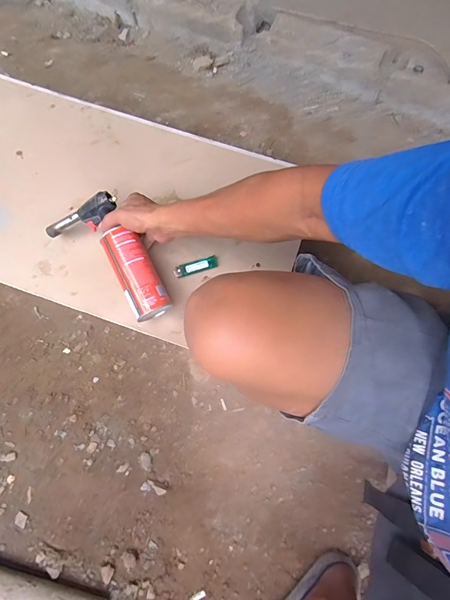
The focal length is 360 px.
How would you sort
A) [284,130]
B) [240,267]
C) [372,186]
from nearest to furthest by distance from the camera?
[372,186] < [240,267] < [284,130]

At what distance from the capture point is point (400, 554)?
1.411 ft

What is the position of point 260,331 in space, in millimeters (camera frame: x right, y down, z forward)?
(32, 29, 331)

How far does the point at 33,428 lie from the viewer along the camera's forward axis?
81.3 cm

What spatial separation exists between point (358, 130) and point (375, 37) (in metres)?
0.252

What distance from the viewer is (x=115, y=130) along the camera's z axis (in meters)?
0.778

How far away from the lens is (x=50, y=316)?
893mm

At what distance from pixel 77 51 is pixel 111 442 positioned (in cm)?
116.7

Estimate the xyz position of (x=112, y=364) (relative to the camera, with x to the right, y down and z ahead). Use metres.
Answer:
(-0.267, 0.152, 0.857)

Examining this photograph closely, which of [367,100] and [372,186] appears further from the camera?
[367,100]

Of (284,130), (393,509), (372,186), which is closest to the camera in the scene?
(372,186)

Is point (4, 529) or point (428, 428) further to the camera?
point (4, 529)

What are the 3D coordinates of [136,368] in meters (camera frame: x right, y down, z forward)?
(-0.208, 0.161, 0.853)

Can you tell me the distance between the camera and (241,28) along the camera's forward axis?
1085 mm

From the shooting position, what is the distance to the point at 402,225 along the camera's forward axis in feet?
0.962

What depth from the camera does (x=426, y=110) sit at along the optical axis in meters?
1.021

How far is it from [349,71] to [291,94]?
0.555ft

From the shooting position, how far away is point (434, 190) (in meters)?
0.268

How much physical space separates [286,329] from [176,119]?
0.943m

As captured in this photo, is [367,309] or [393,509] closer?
[367,309]

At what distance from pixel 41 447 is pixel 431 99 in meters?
1.328

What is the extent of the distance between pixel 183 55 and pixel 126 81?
0.230 metres

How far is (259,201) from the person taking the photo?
0.422m
